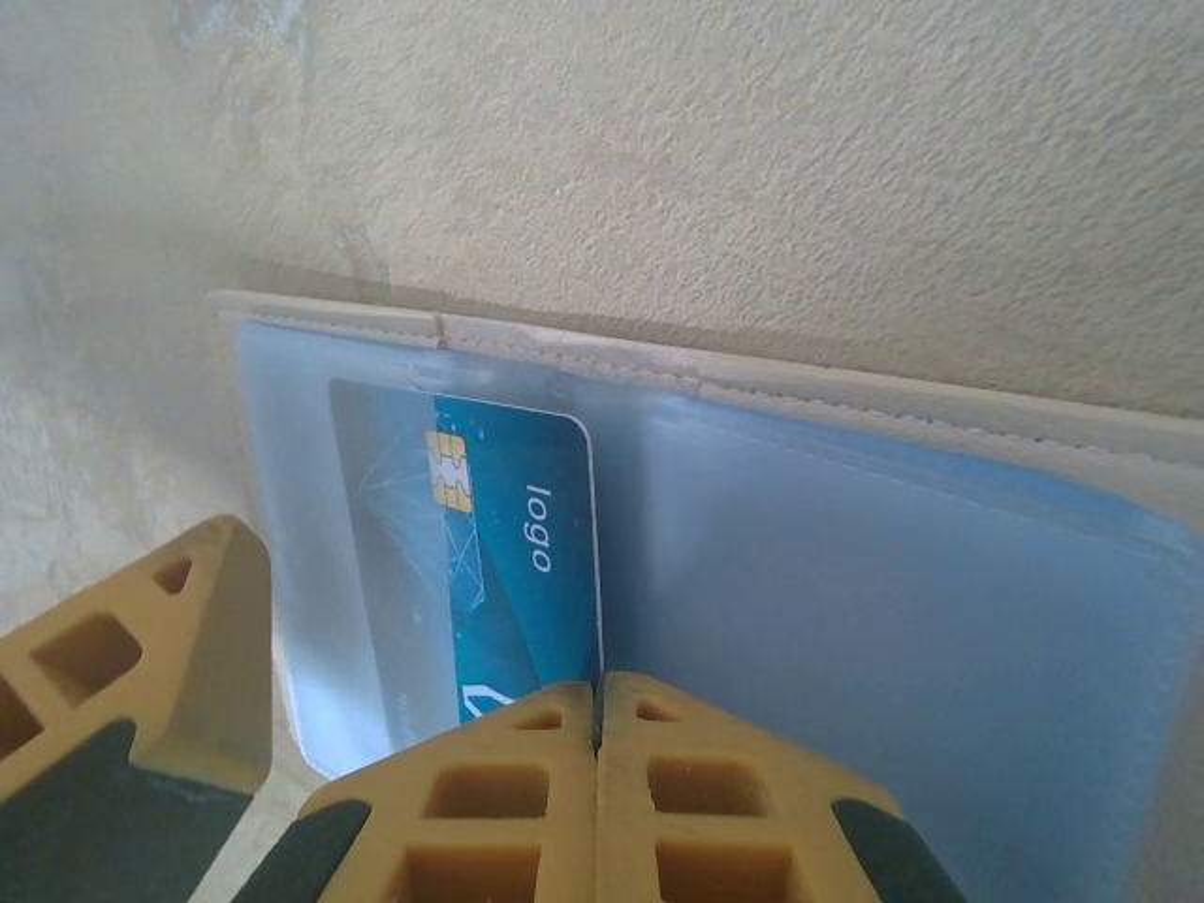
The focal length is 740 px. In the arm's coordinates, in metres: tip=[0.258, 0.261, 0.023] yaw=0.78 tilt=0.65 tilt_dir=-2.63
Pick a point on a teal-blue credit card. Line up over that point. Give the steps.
Teal-blue credit card: pixel (475, 490)
Where the gripper would land: (647, 676)
Error right in the image ≈ -0.025 m
Error up in the image ≈ 0.023 m
Image right, in the arm's axes = (cos(yaw), sin(yaw)) = (cos(0.78), sin(0.78)) = (0.711, 0.703)
Image up, in the arm's axes = (-sin(yaw), cos(yaw)) = (-0.703, 0.711)
Move = error right · image right + error up · image up = -0.025 · (0.711, 0.703) + 0.023 · (-0.703, 0.711) = (-0.034, -0.001) m
Goal = tip + move = (0.258, 0.261) + (-0.034, -0.001) = (0.224, 0.260) m
Length of the move = √((-0.034)² + (-0.001)²) = 0.034 m
Lined up already (within 0.02 m)? 0.034 ≥ 0.02, so no
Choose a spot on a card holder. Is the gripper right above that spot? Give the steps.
Card holder: pixel (964, 625)
Where the gripper would land: (647, 676)
Error right in the image ≈ 0.037 m
Error up in the image ≈ 0.021 m
Image right, in the arm's axes = (cos(yaw), sin(yaw)) = (cos(0.78), sin(0.78)) = (0.711, 0.703)
Image up, in the arm's axes = (-sin(yaw), cos(yaw)) = (-0.703, 0.711)
Move = error right · image right + error up · image up = 0.037 · (0.711, 0.703) + 0.021 · (-0.703, 0.711) = (0.012, 0.041) m
Goal = tip + move = (0.258, 0.261) + (0.012, 0.041) = (0.270, 0.302) m
Length of the move = √(0.012² + 0.041²) = 0.043 m
Lined up (within 0.02 m)? 0.043 ≥ 0.02, so no
